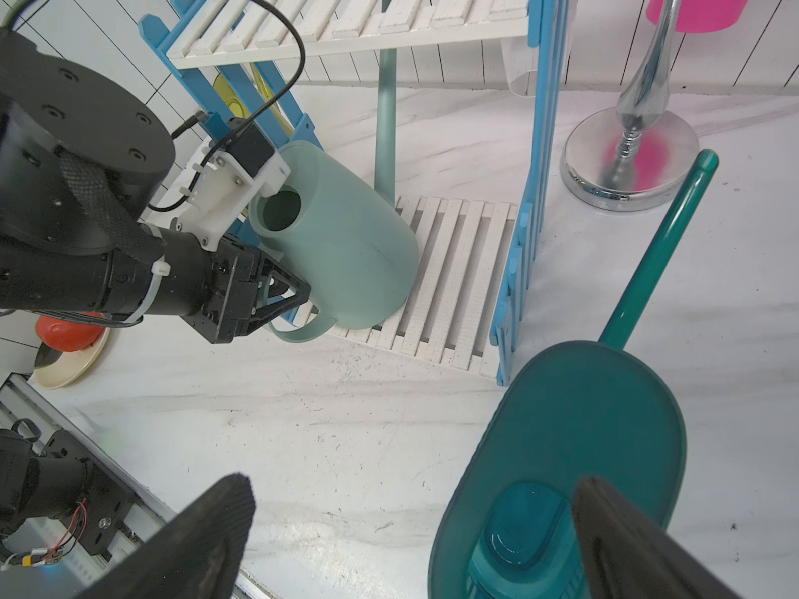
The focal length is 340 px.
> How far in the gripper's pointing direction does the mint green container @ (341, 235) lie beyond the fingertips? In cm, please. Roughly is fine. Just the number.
23
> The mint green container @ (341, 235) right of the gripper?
no
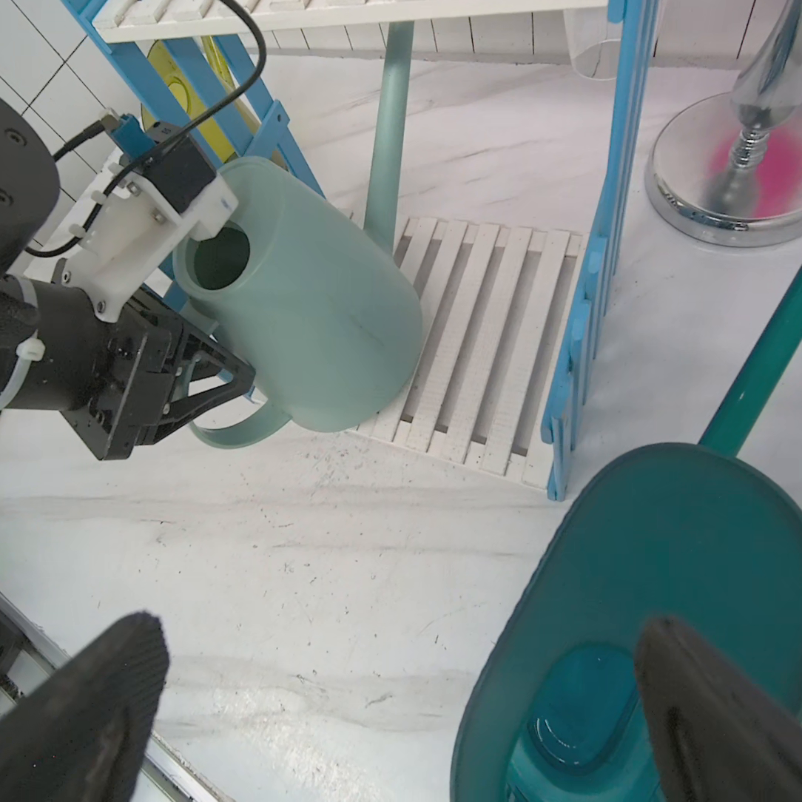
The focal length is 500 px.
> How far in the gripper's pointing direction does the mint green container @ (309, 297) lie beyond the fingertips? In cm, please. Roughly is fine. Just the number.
21
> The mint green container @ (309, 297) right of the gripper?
no
